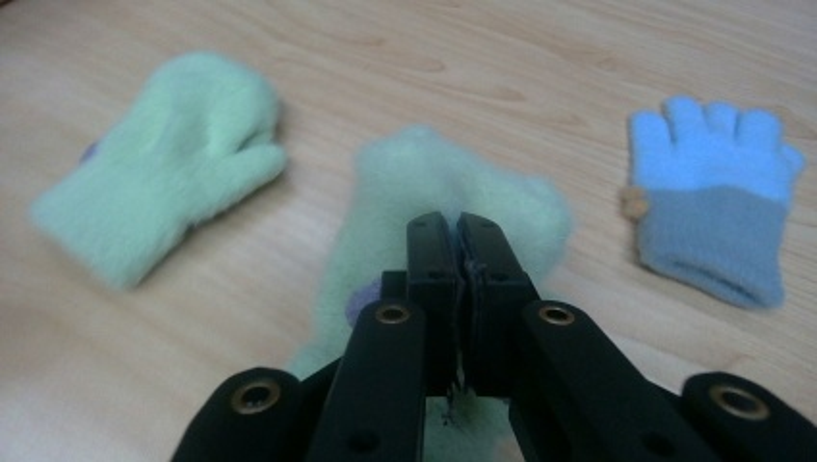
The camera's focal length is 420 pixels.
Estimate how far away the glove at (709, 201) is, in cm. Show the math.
Real span ≈ 6.7 cm
Edge pixels: (644, 191), (787, 213)
Apparent span = √((787 − 644)² + (213 − 191)²) = 145 px
Distance = focal length × real span / apparent span = 420 × 6.7 / 145 = 19.4 cm
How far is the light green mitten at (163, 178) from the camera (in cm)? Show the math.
Real span ≈ 10.8 cm
Edge pixels: (86, 264), (259, 75)
Apparent span = √((259 − 86)² + (264 − 75)²) = 256 px
Distance = focal length × real span / apparent span = 420 × 10.8 / 256 = 17.7 cm
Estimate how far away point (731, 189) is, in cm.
20.1
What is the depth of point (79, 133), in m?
0.207
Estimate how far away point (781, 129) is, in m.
0.227
